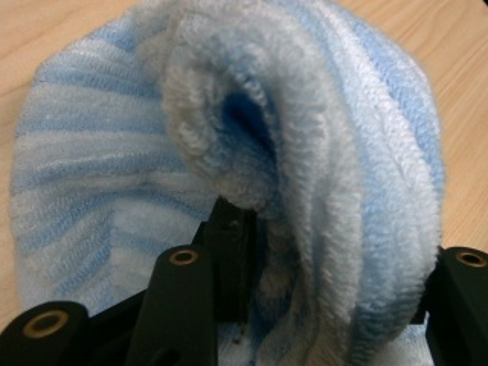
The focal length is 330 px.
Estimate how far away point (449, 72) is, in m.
0.253
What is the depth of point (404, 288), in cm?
7.1
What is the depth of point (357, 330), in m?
0.071
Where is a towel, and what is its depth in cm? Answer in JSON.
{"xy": [109, 174], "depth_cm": 10.6}
